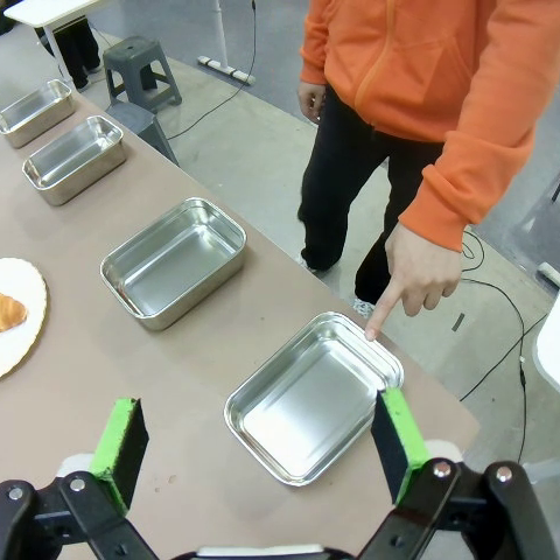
the container @ 305,405 length estimate	18.3 centimetres
the container @ 305,405 distance from lens	47.5 centimetres
